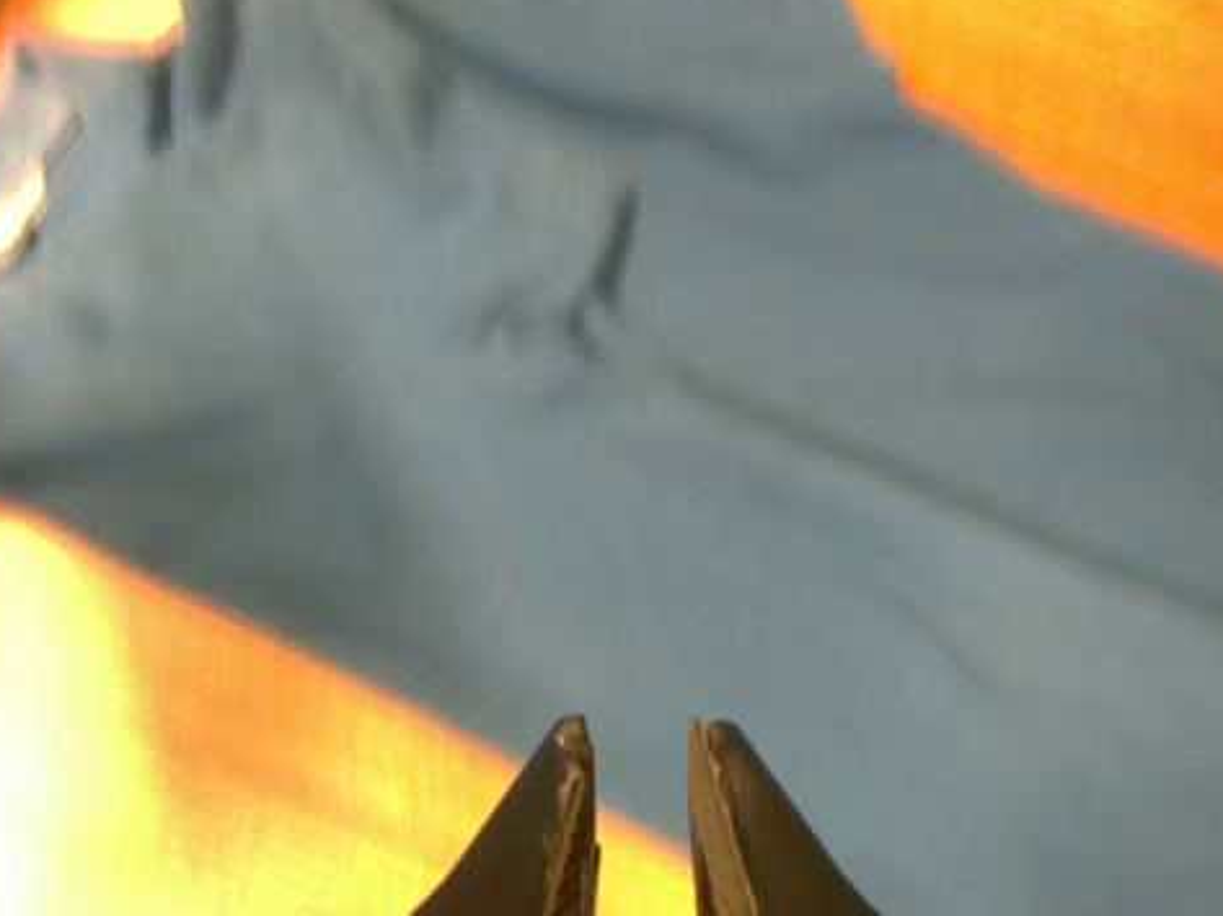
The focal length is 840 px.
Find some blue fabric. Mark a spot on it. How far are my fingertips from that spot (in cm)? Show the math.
Where the fingertips would meet: pixel (657, 755), depth: about 9.5 cm
Blue fabric: pixel (567, 360), depth: about 35.0 cm
Ahead = object depth - fingertip depth = 35.0 - 9.5 = 25.5 cm
Right of the fingertips: about -3.8 cm
Down from the fingertips: about -7.1 cm
Straight-line distance = sqrt(ahead^2 + right^2 + down^2) = sqrt(25.5^2 + (-3.8)^2 + (-7.1)^2) = 26.7 cm
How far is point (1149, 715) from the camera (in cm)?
31.9
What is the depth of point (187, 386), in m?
0.35
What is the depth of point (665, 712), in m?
0.32
